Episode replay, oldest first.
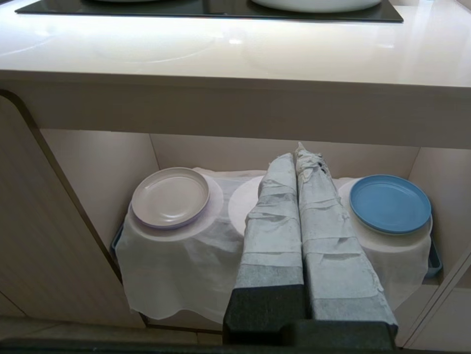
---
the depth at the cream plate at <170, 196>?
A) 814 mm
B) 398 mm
A
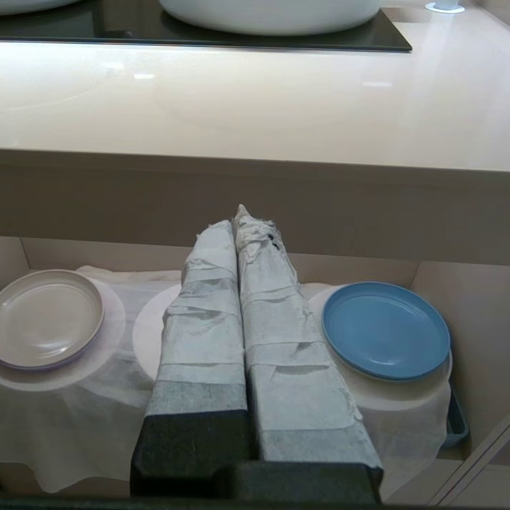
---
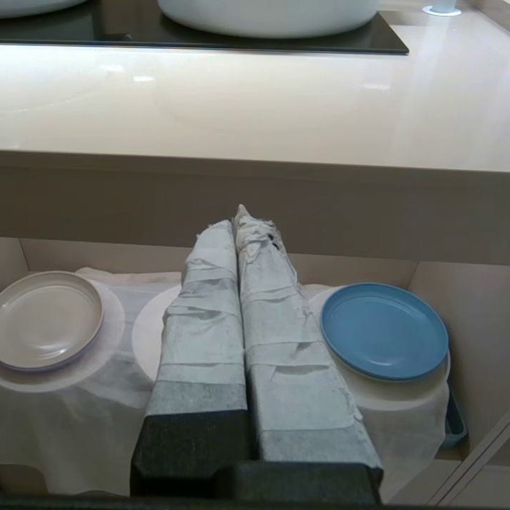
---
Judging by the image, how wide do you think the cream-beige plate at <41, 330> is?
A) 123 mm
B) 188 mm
B
